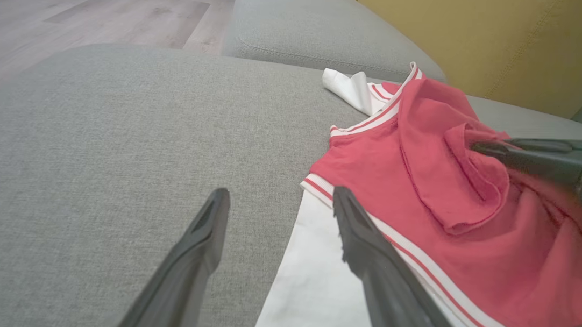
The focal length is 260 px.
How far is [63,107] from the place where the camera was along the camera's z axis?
22.6 cm

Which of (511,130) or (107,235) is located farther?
(511,130)

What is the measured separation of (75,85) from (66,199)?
0.162 meters

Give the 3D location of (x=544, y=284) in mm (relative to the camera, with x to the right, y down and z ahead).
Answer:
(165, 78, 166)

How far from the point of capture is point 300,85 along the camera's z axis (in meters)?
0.340

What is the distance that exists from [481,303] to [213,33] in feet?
5.698

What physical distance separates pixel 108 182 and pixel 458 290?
240 millimetres

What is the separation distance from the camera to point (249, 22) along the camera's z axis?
0.631m

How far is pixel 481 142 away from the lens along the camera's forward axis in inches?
9.67

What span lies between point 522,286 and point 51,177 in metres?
0.325

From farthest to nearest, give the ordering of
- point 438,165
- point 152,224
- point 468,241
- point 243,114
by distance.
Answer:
1. point 243,114
2. point 438,165
3. point 468,241
4. point 152,224

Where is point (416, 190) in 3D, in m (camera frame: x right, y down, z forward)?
(0.102, 0.022, 0.217)

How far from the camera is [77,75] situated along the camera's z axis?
10.80 inches

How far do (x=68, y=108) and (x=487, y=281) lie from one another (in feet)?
1.174

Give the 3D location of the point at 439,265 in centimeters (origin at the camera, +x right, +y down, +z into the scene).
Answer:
(9.8, 6.7, 17.3)

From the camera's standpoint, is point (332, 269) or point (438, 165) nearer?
point (332, 269)

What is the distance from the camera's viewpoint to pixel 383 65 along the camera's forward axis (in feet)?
2.001

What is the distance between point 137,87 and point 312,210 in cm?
22.3

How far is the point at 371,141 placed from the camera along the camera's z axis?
24.4 centimetres

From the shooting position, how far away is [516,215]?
8.05 inches

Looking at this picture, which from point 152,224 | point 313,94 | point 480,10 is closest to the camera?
point 152,224

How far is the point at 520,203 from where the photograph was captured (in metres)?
0.209
